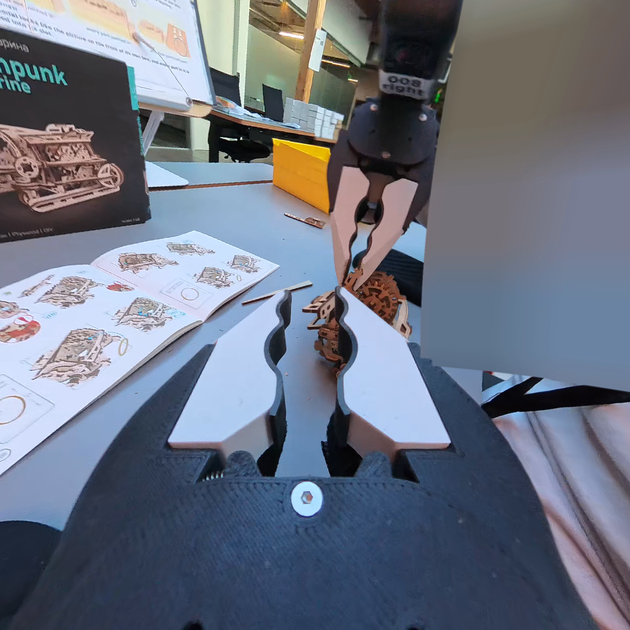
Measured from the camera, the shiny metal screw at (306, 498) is 0.05 m away.
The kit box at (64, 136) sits 0.26 m from the camera.
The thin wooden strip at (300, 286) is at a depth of 0.33 m.
